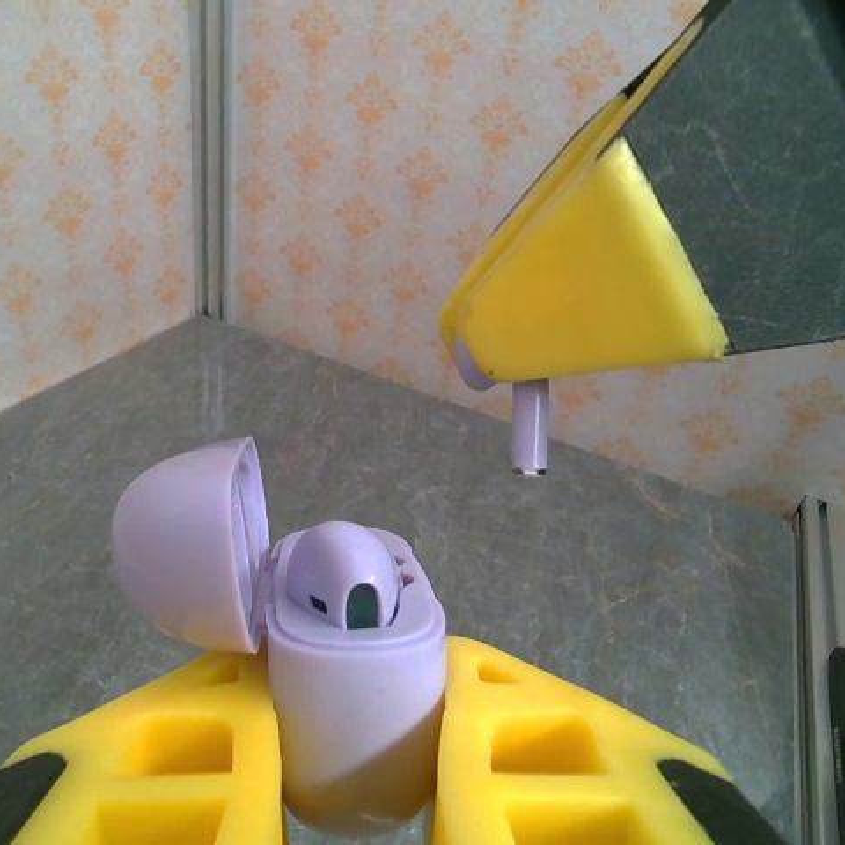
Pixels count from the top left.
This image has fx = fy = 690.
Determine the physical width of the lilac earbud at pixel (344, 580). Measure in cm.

1.2 centimetres.

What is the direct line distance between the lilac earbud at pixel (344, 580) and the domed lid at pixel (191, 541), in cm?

1.6 centimetres.

